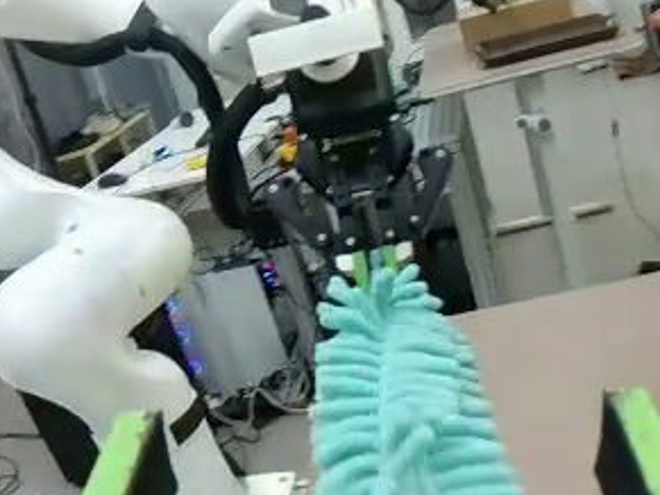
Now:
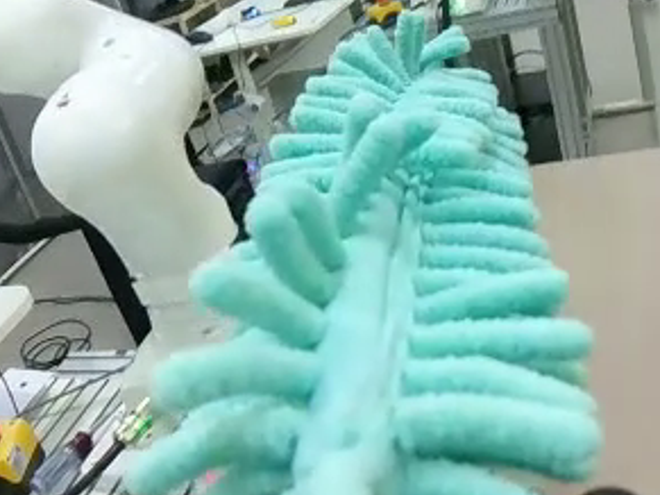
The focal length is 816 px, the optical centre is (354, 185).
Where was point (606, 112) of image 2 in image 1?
[509, 229]
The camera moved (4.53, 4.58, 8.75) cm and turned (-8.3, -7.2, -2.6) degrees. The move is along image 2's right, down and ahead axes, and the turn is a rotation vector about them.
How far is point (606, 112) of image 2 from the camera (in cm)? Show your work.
Match in image 1: (509, 229)
Lens distortion: too large to triangulate
Depth ≈ 307.0 cm
